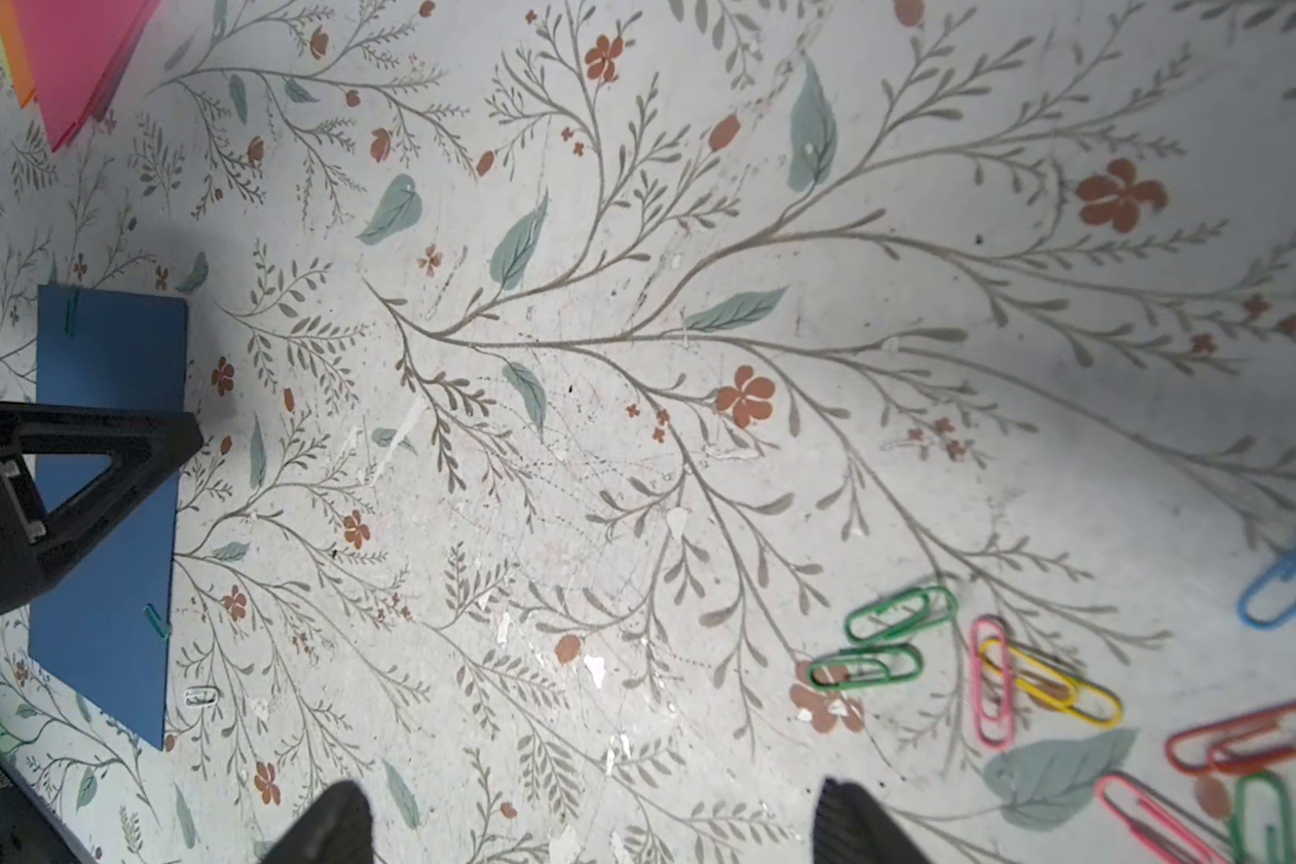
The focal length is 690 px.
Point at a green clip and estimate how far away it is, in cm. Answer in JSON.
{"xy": [874, 665], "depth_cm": 17.0}
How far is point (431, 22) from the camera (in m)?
0.24
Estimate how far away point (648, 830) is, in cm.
20.7
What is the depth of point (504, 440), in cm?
23.2
